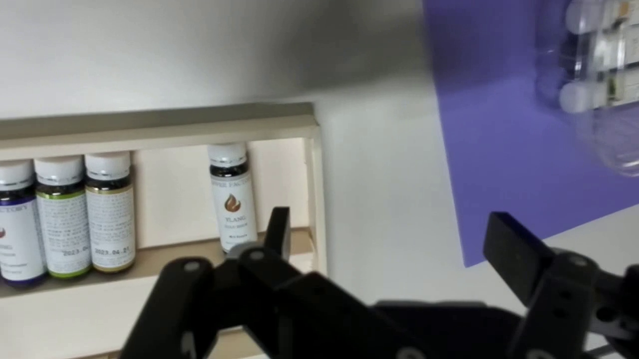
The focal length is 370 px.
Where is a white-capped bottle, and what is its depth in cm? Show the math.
Location: (233, 202)
Endpoints: (213, 199), (253, 194)
Apparent span = √((253 − 213)² + (199 − 194)²) = 40 px
Actual span ≈ 2.5 cm
Distance from the camera = focal length × actual span ÷ apparent span = 370 × 2.5 ÷ 40 = 23.1 cm
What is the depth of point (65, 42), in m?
0.194
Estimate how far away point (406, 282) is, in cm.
31.9
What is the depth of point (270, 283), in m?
0.100
